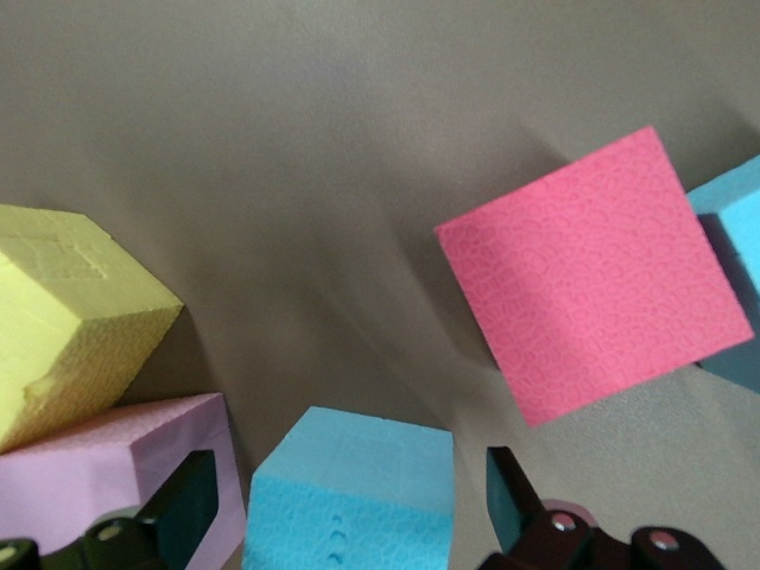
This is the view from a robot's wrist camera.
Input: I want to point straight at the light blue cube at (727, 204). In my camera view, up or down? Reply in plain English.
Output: Pointing the TCP at the light blue cube at (727, 204) means moving it in the image up.
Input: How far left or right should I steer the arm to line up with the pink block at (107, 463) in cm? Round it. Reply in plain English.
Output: The lateral offset of the pink block at (107, 463) from the gripper fingertips is 7 cm to the left.
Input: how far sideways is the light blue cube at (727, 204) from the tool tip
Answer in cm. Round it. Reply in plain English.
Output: The lateral move that lines the hand up with the light blue cube at (727, 204) is 10 cm to the right.
